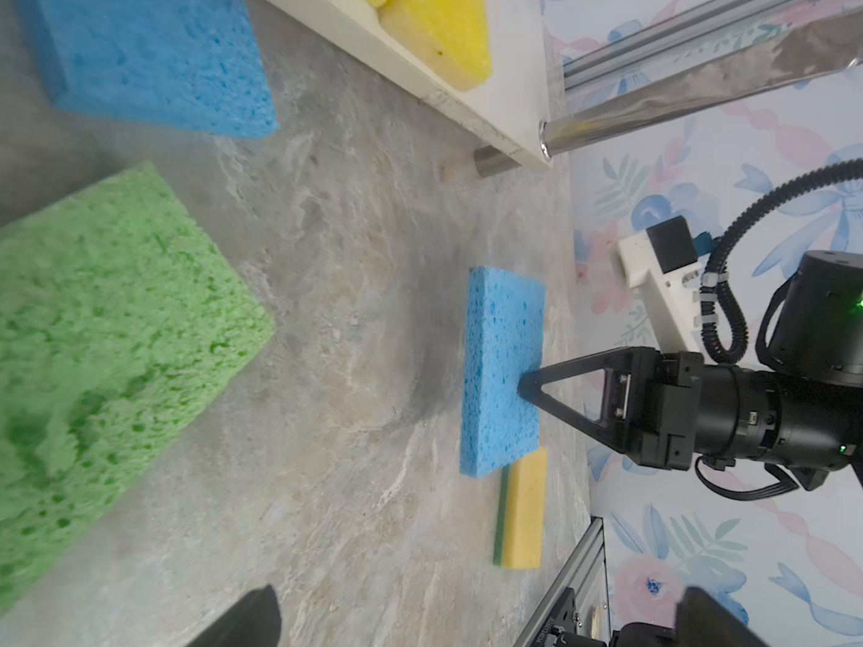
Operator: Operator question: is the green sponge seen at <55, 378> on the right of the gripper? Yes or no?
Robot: no
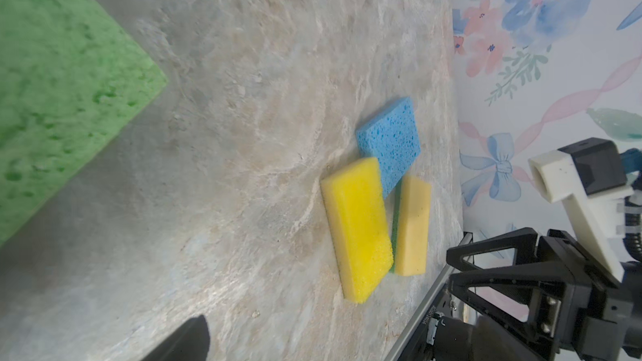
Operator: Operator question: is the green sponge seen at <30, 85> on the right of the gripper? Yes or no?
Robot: no
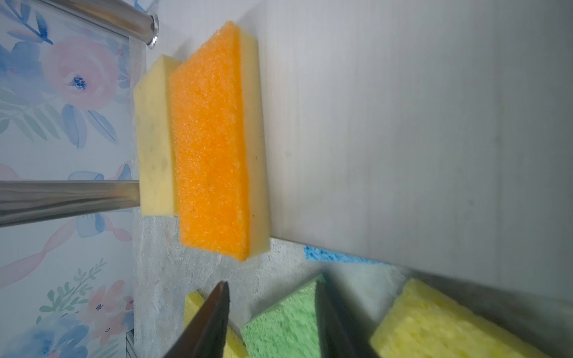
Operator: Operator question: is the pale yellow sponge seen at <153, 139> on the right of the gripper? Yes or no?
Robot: no
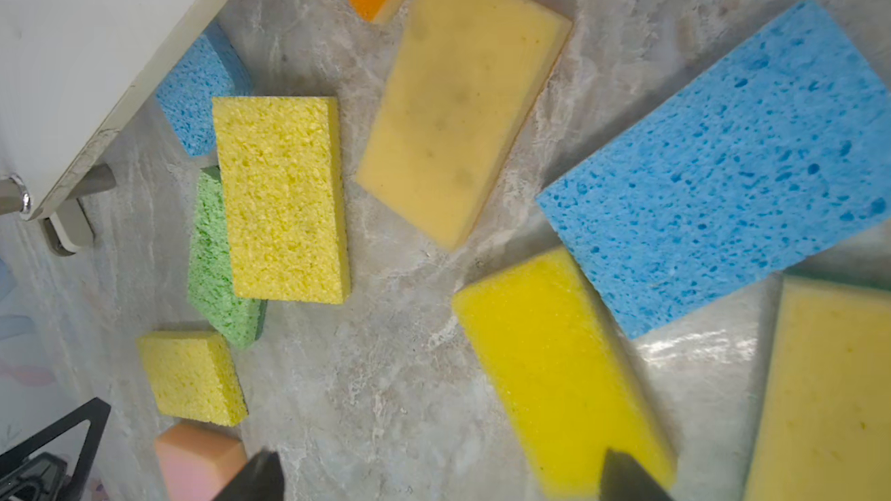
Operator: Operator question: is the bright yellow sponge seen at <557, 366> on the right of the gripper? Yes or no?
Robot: yes
